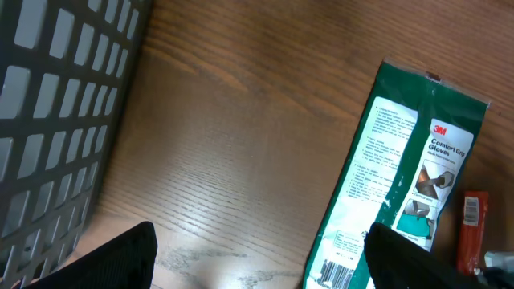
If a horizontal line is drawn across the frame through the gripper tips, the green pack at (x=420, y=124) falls above it.
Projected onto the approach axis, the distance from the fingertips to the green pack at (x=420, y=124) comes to 20.1 cm.
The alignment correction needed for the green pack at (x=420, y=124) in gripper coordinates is 18.1 cm right and 3.6 cm down.
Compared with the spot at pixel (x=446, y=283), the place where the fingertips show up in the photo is higher.
